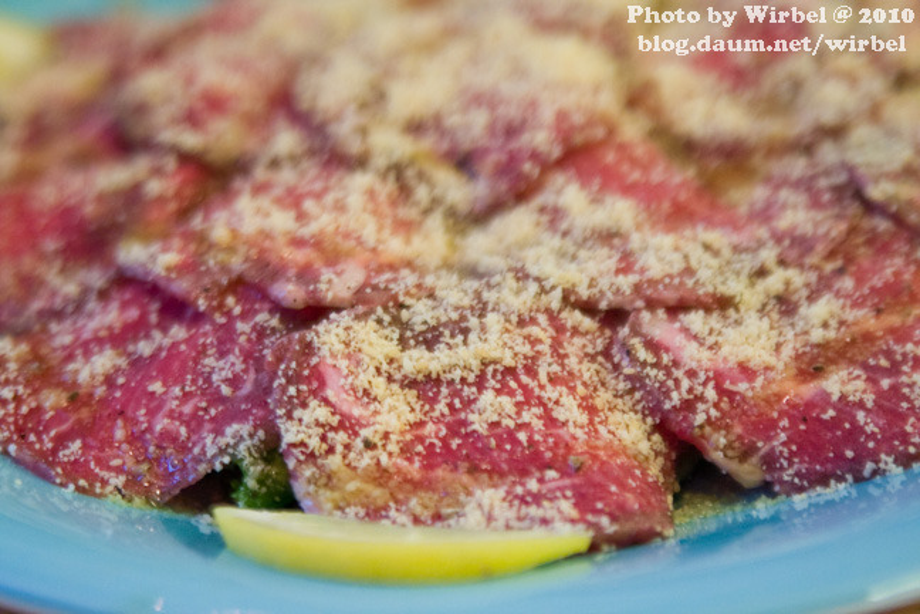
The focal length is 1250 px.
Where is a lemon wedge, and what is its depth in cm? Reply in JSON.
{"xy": [386, 546], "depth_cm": 21.0}
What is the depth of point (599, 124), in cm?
28.8
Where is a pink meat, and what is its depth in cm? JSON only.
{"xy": [470, 418], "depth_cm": 23.3}
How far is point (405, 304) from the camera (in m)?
0.250
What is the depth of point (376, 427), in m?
0.231
